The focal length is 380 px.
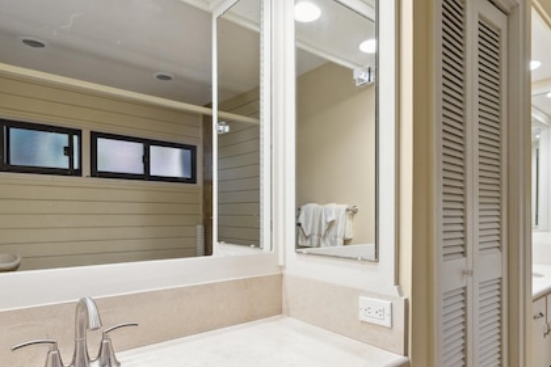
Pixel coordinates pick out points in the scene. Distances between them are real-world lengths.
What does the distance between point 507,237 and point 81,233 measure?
163 cm

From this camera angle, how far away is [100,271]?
116 cm

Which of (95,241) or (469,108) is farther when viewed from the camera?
(469,108)

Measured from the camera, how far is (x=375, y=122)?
1198 mm

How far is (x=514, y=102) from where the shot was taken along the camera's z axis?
5.27 ft

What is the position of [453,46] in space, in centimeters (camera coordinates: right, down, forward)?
(65, -49, 136)

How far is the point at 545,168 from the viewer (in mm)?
3004

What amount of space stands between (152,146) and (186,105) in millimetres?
212

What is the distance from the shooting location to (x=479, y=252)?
1407mm

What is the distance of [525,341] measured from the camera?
1.52 meters

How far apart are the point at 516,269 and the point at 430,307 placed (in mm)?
693

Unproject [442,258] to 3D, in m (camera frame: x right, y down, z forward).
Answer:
(0.56, 0.25, 1.21)

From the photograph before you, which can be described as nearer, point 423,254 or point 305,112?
point 423,254

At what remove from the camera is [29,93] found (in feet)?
3.77

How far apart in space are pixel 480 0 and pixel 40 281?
5.95ft

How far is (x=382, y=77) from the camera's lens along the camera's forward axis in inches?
46.5

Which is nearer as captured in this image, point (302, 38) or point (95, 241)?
point (95, 241)

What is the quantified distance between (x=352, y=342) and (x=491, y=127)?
1.07 metres

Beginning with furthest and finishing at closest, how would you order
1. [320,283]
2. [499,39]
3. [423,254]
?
[499,39] → [320,283] → [423,254]

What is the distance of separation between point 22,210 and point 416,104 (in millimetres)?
1134

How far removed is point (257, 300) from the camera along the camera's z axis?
1438mm

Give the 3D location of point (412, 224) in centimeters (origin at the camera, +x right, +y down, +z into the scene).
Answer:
(40, 12, 107)

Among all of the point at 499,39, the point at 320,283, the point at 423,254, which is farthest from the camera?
the point at 499,39
